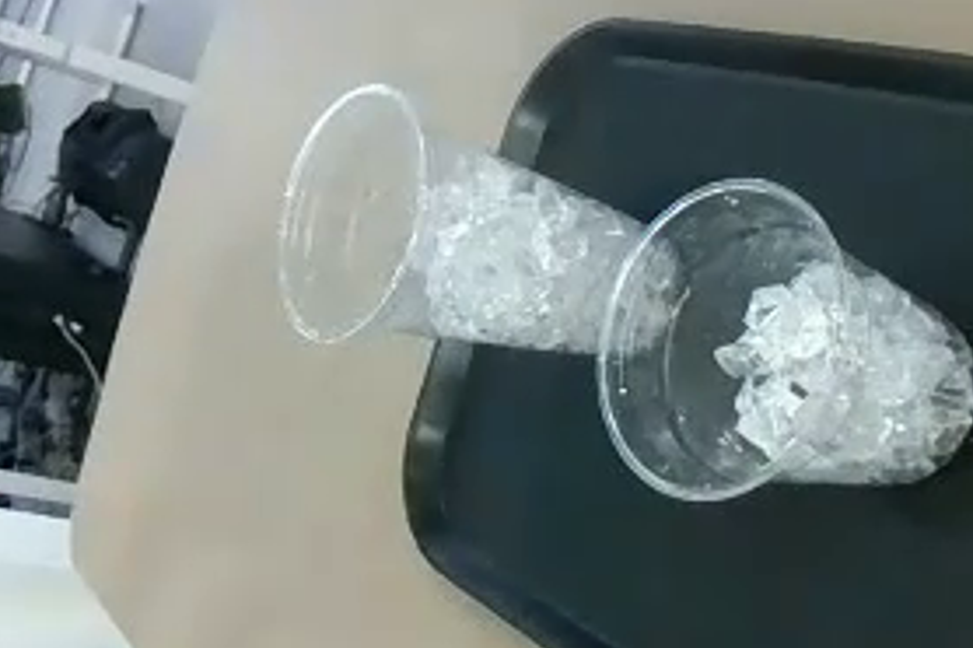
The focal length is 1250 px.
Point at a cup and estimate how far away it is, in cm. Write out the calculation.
Position in the image: (764, 362)
Edges: (601, 351), (943, 319)
Size in pixels = √((943 - 601)² + (351 - 319)²) = 343 px
Physical size ≈ 10.7 cm
Depth = focal length · physical size / size in pixels = 1250 · 10.7 / 343 = 39.0 cm
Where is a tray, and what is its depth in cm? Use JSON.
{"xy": [796, 628], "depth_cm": 43.2}
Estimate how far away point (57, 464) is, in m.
3.14
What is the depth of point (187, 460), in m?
0.80
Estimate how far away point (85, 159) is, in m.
2.96
